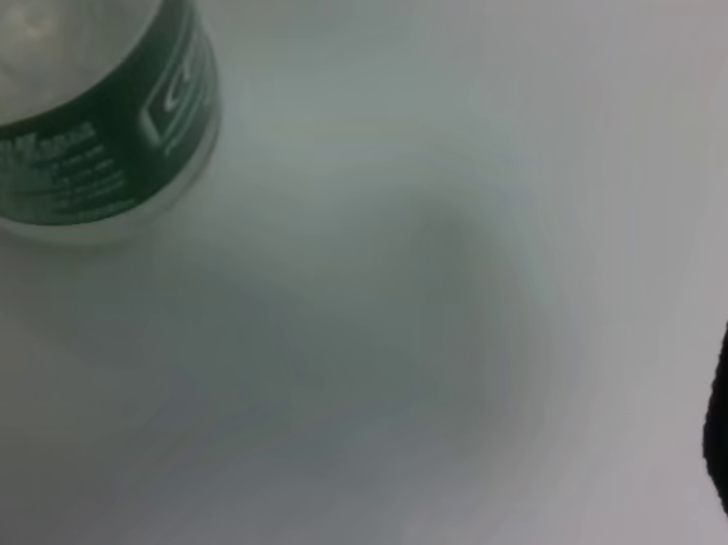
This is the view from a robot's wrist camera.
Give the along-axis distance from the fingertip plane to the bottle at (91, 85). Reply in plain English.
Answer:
To be level with the bottle at (91, 85), the gripper must still advance 0.6 in.
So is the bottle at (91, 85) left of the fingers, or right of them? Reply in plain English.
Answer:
The side of the gripper that the bottle at (91, 85) is on is the left.
